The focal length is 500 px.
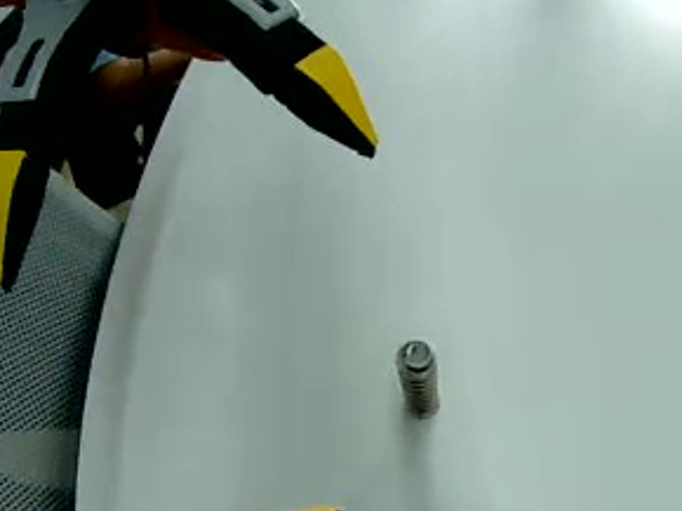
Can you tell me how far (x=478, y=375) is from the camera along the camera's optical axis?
0.774 feet

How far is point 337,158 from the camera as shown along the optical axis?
13.50 inches

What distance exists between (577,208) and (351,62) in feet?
0.779

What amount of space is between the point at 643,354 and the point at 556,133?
0.179m

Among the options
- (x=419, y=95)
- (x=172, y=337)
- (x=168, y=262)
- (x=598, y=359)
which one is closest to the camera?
(x=598, y=359)

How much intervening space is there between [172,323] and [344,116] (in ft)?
0.539

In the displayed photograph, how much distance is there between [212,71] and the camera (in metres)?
0.447

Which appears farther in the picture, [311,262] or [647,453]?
[311,262]

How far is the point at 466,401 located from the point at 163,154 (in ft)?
0.973

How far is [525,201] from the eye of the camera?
0.297 metres

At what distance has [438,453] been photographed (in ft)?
0.708

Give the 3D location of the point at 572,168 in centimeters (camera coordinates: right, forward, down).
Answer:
(15.4, 30.9, -6.1)

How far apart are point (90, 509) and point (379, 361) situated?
0.595 ft

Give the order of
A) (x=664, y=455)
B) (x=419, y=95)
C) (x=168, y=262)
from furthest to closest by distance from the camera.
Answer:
1. (x=419, y=95)
2. (x=168, y=262)
3. (x=664, y=455)

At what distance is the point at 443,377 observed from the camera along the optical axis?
0.238 metres

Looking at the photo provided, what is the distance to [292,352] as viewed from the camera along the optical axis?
26.0 cm

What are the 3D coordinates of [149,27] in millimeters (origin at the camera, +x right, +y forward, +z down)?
(-100, 219, -112)

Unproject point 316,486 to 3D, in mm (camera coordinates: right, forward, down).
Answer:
(-15, 216, 106)

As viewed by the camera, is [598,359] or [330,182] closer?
[598,359]

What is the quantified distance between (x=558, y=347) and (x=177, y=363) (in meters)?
0.207

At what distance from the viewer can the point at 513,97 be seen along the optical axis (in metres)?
0.361

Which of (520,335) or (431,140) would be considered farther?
(431,140)

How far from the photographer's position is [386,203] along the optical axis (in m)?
0.311
